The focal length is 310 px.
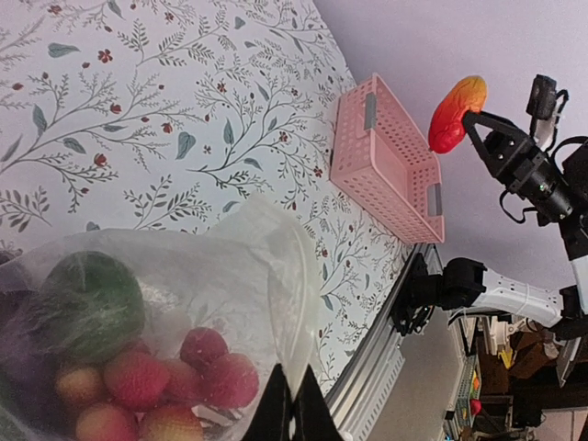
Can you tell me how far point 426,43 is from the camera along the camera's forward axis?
536mm

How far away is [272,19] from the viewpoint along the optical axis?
1.461 ft

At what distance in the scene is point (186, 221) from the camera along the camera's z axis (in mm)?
283

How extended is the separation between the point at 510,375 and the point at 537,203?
15.059 feet

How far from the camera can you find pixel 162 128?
0.917 feet

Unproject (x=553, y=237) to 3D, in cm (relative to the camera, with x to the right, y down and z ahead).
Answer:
(64.7, 5.2, 58.4)

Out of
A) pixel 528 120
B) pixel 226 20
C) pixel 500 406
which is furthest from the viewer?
pixel 500 406

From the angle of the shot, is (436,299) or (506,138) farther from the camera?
(436,299)

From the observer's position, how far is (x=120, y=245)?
23.4 centimetres

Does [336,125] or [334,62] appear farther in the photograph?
[334,62]

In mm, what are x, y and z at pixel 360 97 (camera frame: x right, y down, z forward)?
(115, -196, 486)

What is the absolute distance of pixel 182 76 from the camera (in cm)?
30.5

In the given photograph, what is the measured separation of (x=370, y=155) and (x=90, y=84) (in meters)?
0.336

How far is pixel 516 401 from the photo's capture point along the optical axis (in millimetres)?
2315

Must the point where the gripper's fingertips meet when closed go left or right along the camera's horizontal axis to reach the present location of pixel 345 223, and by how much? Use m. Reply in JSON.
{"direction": "right", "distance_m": 0.083}

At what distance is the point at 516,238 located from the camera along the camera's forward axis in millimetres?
643

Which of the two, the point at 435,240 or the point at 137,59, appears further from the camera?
the point at 435,240

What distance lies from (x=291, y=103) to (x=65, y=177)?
0.321 meters

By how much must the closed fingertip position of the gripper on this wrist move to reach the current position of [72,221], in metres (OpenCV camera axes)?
(-0.172, -0.047, 0.111)

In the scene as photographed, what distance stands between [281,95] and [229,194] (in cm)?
18.4

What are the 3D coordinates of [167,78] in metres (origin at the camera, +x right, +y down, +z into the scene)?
(-0.130, -0.145, 0.292)

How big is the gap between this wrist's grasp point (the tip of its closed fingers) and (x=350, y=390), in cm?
38.4

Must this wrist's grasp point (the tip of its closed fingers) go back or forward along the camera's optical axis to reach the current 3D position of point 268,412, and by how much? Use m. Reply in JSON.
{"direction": "back", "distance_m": 0.029}

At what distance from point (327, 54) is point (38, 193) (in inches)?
21.21

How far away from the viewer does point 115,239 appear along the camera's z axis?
9.23 inches

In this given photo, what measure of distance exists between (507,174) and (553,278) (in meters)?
0.598

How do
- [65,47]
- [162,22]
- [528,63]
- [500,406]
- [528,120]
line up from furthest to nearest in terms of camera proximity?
[500,406] > [528,120] > [528,63] > [162,22] > [65,47]
